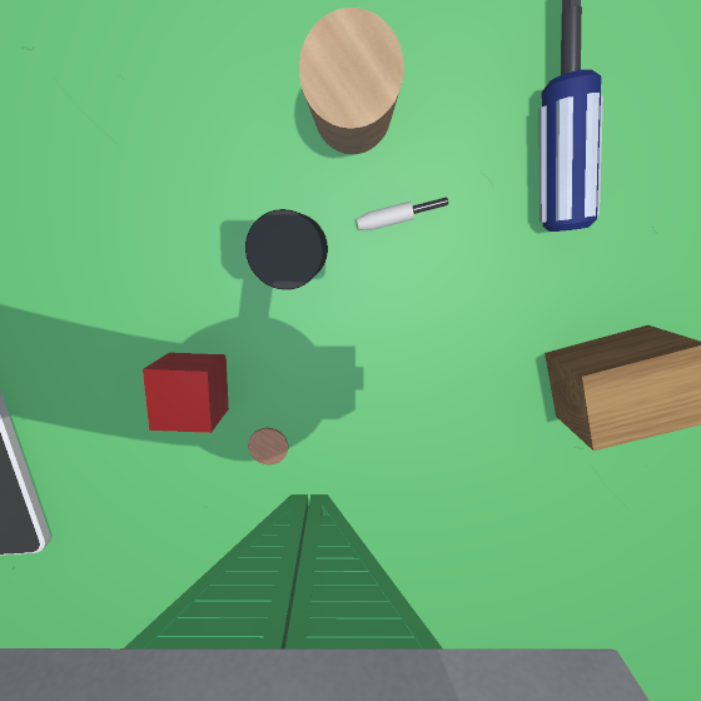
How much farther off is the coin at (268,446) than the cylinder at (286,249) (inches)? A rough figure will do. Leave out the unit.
2
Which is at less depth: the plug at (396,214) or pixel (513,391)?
plug at (396,214)
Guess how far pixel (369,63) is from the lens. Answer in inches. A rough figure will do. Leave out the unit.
6
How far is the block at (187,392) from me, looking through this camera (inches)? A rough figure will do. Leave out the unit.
8
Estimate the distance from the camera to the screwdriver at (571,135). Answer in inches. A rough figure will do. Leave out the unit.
7
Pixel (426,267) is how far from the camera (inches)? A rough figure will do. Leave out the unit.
8
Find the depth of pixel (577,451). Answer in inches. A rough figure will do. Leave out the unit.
9
